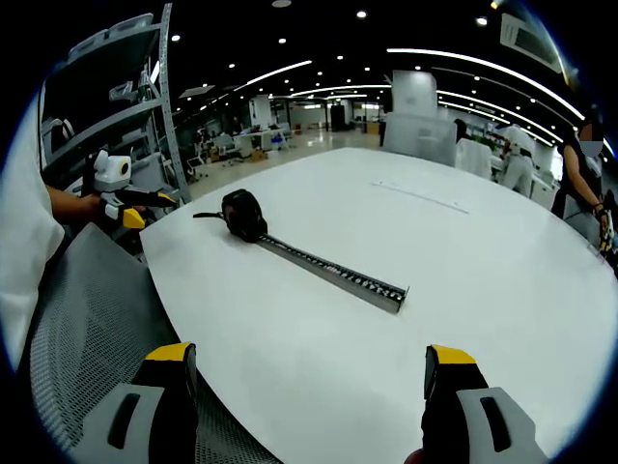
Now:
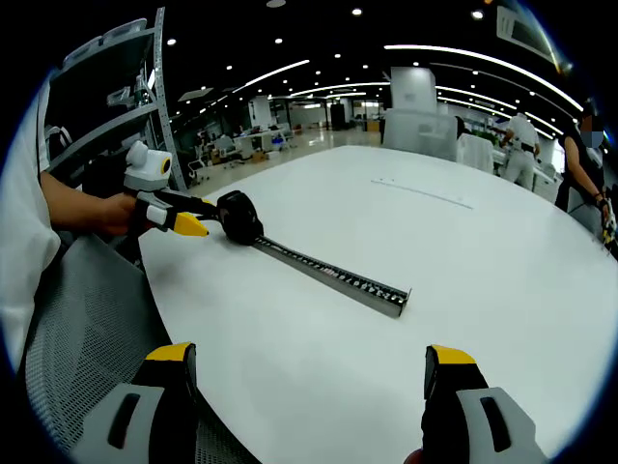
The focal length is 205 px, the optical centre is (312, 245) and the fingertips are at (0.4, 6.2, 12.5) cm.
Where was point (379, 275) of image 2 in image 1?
[378, 274]
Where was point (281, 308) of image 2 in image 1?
[286, 303]
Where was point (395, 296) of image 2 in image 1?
[394, 293]
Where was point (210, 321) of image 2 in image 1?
[214, 315]
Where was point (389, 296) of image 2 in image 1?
[388, 293]
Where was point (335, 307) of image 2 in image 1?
[336, 304]
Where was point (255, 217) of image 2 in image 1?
[260, 216]
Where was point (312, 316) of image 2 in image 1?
[315, 311]
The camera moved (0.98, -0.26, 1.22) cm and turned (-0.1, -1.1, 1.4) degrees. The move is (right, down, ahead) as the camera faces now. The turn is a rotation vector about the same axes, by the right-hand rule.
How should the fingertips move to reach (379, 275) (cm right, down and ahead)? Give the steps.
Same point in image 1: (378, 274)
Lens distortion: small
Corrected for the turn = (378, 274) rotated by (0.1, 1.1, -1.4) degrees = (383, 272)
Shift in x = 383 - 379 = 4 px, too small to triangulate
Depth ≈ 23.8 cm
Right of the camera ≈ 8.1 cm
Down from the camera ≈ 3.7 cm
From the fingertips = (right, down, depth) - fingertips = (8.1, 3.7, 23.8) - (0.4, 6.2, 12.5) = (7.7, -2.5, 11.3) cm
Would closing now pinch that exact spot? no
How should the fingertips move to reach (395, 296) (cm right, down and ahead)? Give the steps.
Same point in image 1: (394, 293)
Lens distortion: small
Corrected for the turn = (394, 293) rotated by (0.1, 1.1, -1.4) degrees = (400, 291)
Shift in x = 400 - 395 = 5 px, too small to triangulate
Depth ≈ 20.1 cm
Right of the camera ≈ 8.9 cm
Down from the camera ≈ 5.5 cm
From the fingertips = (right, down, depth) - fingertips = (8.9, 5.5, 20.1) - (0.4, 6.2, 12.5) = (8.5, -0.7, 7.6) cm
Would closing now pinch that exact spot? no
